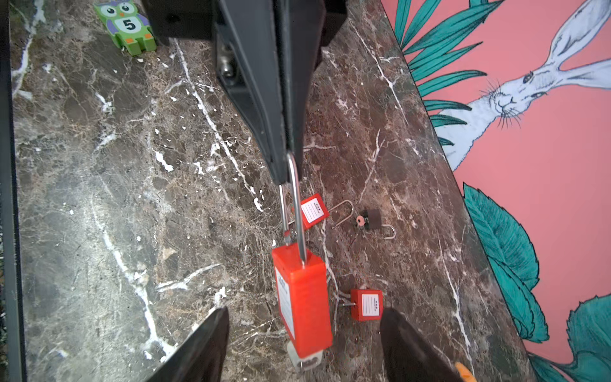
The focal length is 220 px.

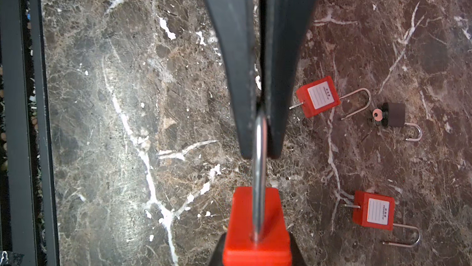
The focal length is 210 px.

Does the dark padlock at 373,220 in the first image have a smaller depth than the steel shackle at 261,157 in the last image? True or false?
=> false
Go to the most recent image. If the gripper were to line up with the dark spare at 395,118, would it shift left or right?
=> right
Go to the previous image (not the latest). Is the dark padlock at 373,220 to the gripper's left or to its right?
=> right
